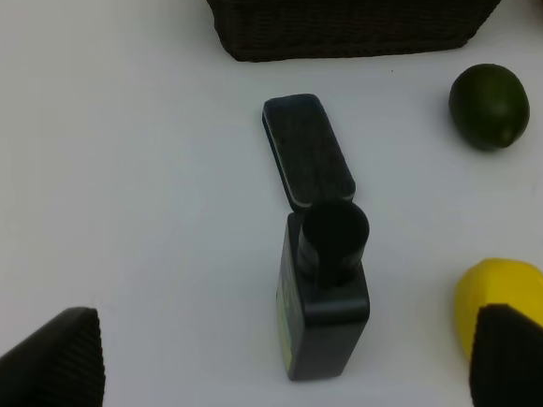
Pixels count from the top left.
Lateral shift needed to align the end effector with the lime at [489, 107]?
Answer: 0.170 meters right
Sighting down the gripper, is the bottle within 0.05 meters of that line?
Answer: no
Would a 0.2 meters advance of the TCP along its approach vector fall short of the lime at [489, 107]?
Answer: yes
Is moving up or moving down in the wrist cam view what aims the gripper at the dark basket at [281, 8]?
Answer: up
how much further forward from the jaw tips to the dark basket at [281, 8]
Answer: 0.387 meters
